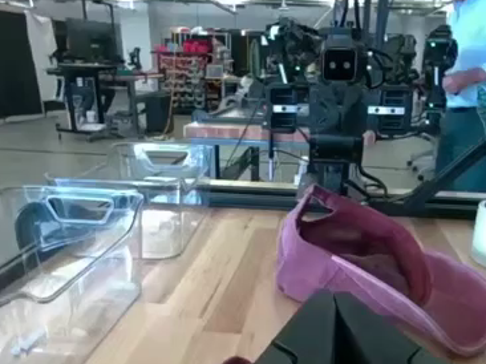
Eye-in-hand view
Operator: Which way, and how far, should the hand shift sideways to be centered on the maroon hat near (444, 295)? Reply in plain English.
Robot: The left/right gap between the gripper fingers and the maroon hat near (444, 295) measures 0.141 m right.
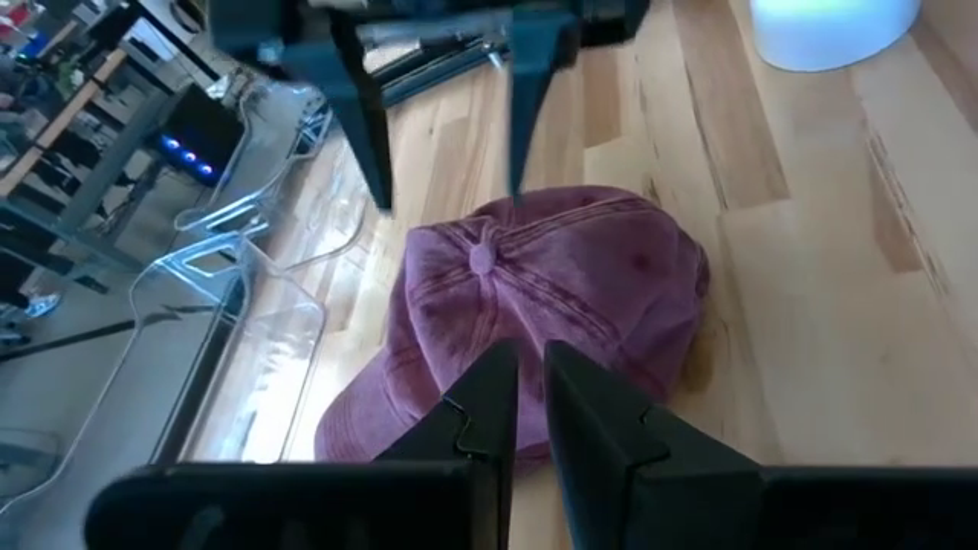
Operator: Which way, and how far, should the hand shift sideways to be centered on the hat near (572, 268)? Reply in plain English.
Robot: The left/right gap between the gripper fingers and the hat near (572, 268) measures 0.027 m right.
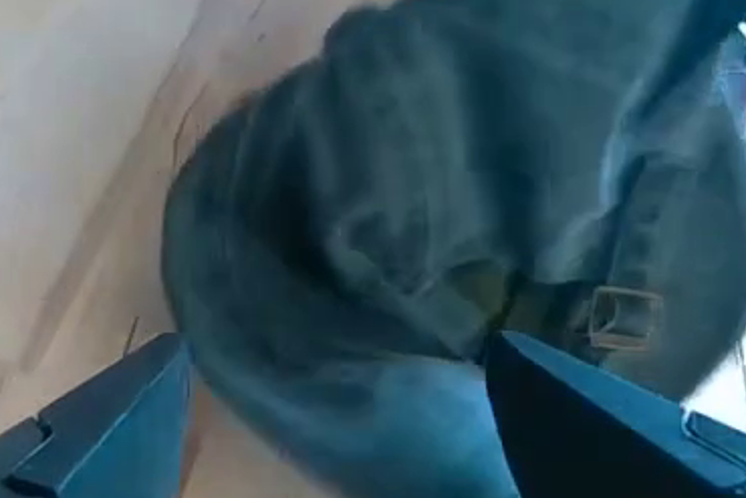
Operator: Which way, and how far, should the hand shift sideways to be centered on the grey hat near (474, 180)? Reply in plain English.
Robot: The left/right gap between the gripper fingers and the grey hat near (474, 180) measures 0.030 m right.
